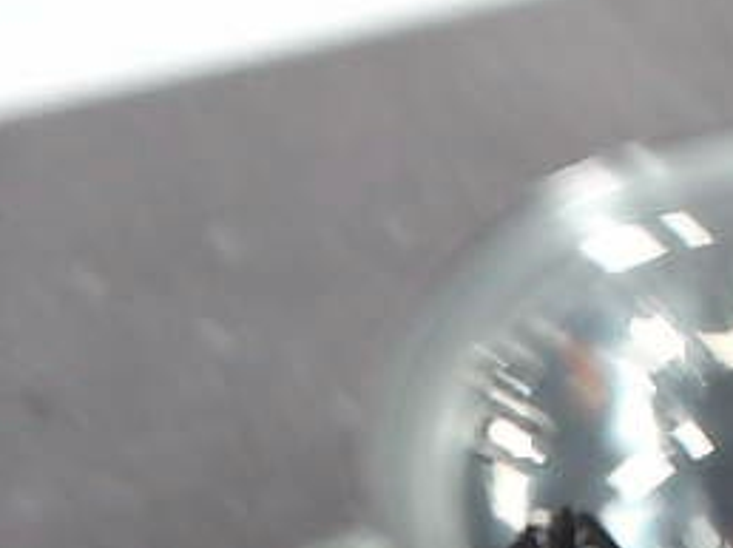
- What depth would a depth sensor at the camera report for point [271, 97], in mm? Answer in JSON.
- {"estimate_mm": 745}
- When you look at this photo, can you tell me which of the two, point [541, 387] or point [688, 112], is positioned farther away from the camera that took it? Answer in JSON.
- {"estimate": "point [688, 112]"}
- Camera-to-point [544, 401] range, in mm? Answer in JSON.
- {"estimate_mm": 352}
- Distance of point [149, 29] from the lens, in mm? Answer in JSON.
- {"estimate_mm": 791}
